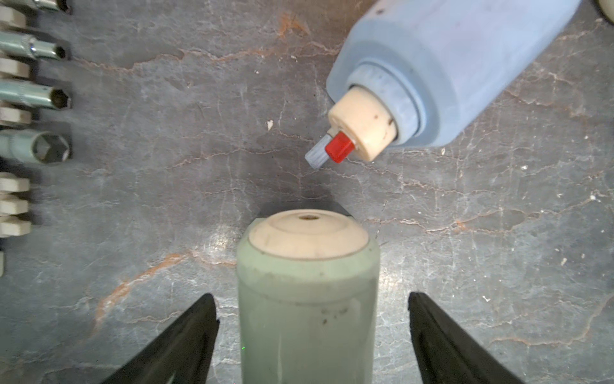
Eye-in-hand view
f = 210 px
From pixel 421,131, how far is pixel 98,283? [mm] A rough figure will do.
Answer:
Around 205 millimeters
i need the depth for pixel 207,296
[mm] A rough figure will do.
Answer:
Around 93 millimeters
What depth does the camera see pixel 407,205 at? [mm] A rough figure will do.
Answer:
Around 158 millimeters
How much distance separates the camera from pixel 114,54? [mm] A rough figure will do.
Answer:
Around 127 millimeters
